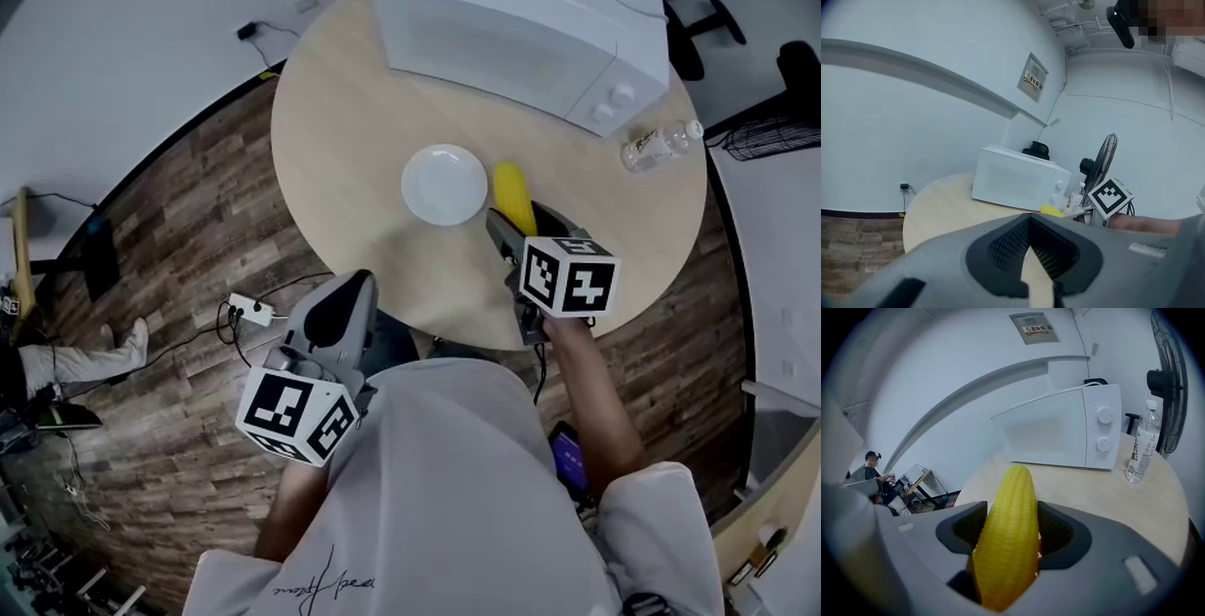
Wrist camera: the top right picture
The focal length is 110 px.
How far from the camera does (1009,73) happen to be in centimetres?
111.6

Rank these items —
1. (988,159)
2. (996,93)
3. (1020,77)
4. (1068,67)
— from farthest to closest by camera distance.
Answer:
(1068,67), (1020,77), (996,93), (988,159)

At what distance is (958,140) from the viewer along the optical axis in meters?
1.148

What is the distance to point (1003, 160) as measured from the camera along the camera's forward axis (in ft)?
1.621

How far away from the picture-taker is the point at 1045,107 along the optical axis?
1678 mm

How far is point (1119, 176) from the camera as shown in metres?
1.059

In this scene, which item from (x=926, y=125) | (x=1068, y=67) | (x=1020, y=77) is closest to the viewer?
(x=926, y=125)

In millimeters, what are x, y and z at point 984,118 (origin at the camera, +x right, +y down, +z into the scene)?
(-334, -405, 1275)

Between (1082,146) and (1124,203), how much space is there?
5.142 ft

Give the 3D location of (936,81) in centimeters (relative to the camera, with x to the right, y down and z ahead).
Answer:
(-71.3, -66.5, 84.4)

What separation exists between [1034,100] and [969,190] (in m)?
1.412

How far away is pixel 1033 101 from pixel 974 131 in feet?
2.887

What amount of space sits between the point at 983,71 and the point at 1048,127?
4.359ft

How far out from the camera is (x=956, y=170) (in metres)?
1.210

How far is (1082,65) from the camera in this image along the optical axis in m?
1.515

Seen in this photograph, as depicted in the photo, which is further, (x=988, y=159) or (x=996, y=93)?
(x=996, y=93)

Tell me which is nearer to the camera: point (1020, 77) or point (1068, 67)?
point (1020, 77)

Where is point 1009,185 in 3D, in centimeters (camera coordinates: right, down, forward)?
(-2.0, 14.6, 51.2)

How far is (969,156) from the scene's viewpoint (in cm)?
127.4

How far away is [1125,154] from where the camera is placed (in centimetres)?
103.9

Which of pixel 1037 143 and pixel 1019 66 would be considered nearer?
pixel 1019 66

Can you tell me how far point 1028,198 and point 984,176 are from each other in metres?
0.239

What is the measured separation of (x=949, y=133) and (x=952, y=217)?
3.040 feet
